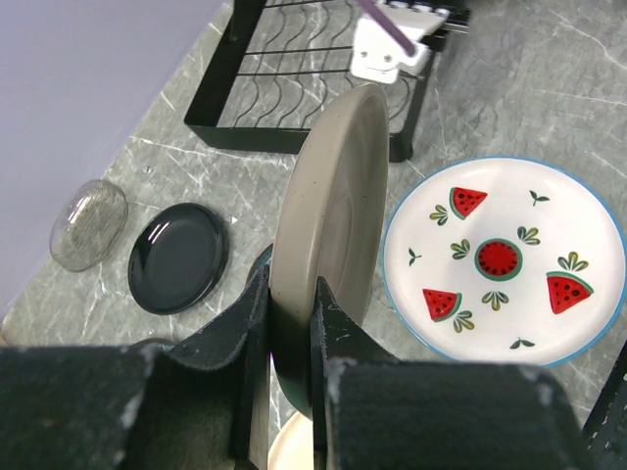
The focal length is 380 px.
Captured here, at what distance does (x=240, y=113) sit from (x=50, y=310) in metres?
0.412

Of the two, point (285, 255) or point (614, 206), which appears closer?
point (285, 255)

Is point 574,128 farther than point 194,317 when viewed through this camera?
No

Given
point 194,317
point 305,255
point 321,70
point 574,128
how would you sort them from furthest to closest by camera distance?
point 321,70 → point 194,317 → point 574,128 → point 305,255

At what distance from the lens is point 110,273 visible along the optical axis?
55.2 cm

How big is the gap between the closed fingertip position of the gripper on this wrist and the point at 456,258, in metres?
0.269

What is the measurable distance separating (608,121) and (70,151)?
696 mm

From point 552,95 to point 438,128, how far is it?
11.8cm

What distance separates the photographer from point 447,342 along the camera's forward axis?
34.9 centimetres

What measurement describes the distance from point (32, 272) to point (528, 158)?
71.9 cm

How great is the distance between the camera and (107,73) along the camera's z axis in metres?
0.578

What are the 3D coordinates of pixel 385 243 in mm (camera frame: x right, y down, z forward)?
(76, 6, 396)

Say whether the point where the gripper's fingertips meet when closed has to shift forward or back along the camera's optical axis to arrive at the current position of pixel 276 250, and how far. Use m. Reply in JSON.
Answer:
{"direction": "back", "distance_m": 0.036}

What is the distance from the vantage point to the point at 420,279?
1.244 ft

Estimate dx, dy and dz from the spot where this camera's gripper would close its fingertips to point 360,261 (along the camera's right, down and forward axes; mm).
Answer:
(34, -3, 74)

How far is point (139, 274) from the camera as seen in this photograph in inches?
20.08

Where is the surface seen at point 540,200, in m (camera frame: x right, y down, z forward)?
(0.217, -0.036, 0.362)

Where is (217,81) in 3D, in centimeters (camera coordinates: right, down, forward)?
(-13.6, -22.5, 55.1)

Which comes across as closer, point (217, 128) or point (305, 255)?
point (305, 255)

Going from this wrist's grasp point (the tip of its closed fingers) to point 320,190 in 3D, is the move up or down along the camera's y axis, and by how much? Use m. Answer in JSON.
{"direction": "up", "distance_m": 0.031}

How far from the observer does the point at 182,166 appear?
1.874 feet

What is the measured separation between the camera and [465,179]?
0.393 meters

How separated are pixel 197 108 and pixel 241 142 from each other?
0.285 ft

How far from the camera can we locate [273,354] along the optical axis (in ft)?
0.389

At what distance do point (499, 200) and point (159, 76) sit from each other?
0.567m

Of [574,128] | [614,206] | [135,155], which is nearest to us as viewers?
[614,206]

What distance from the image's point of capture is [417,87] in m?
0.402
